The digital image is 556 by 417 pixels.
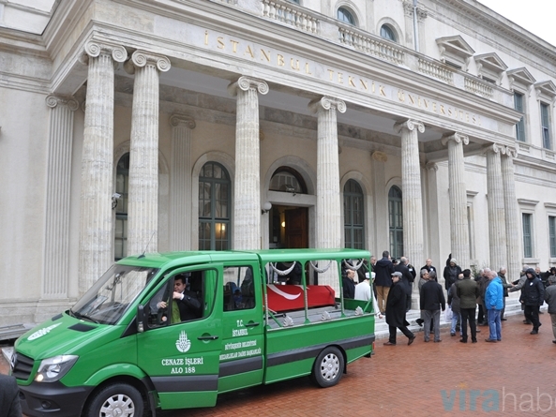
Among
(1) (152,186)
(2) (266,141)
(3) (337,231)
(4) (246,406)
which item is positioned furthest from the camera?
(2) (266,141)

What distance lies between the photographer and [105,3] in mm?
9813

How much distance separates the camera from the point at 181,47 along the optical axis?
10803 millimetres

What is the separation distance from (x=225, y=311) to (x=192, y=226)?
318 inches

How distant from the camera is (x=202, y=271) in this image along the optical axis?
6.40 metres

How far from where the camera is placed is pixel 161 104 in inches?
541

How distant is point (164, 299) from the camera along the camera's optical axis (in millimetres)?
5951

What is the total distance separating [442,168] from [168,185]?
1354cm

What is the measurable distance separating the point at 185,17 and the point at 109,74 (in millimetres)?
2318

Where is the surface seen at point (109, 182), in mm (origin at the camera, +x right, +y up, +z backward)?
(-3575, 556, -9845)

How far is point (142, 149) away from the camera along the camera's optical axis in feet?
33.3

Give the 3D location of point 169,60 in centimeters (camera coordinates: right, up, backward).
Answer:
(-250, 341, -1071)

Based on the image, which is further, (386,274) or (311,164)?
(311,164)

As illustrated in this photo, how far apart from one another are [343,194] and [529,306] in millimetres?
7886

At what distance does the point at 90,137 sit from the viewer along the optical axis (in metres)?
9.76

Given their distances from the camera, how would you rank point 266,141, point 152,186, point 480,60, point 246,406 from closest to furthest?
point 246,406
point 152,186
point 266,141
point 480,60

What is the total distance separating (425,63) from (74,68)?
11586 millimetres

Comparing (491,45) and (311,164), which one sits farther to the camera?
(491,45)

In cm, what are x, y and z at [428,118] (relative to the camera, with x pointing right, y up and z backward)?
(515, 309, -1614)

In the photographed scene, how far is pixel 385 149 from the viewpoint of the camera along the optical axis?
66.3 ft

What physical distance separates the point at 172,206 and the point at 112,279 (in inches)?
292

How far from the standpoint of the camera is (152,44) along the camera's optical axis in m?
10.4

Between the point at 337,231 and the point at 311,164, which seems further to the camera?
the point at 311,164
